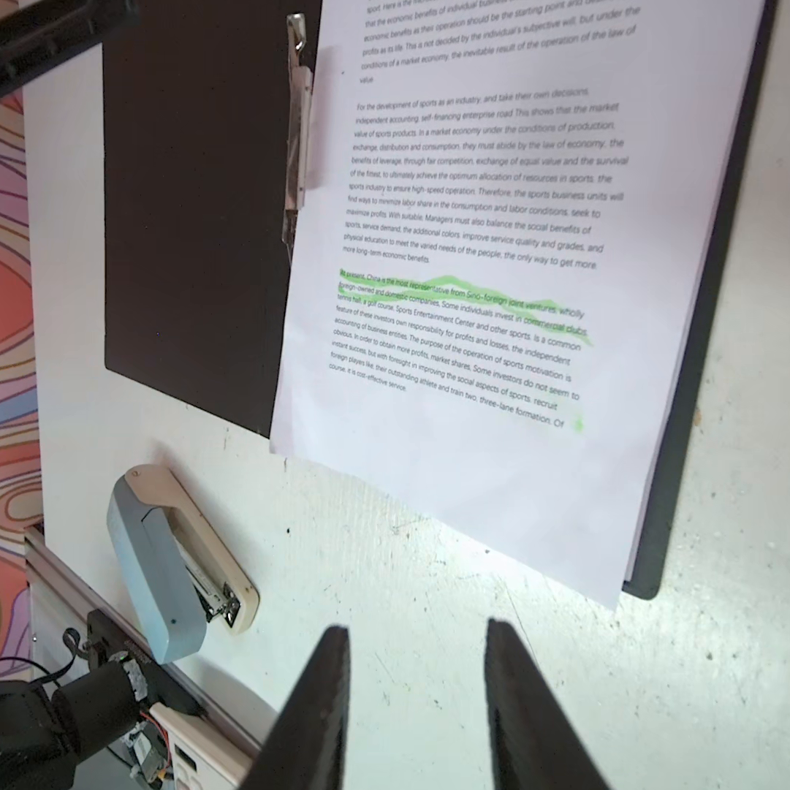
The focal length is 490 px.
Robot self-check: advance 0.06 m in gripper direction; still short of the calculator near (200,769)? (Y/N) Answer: Y
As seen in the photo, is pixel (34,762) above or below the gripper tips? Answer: below
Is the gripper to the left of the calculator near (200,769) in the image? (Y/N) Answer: N
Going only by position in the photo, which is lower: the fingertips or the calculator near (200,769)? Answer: the calculator near (200,769)
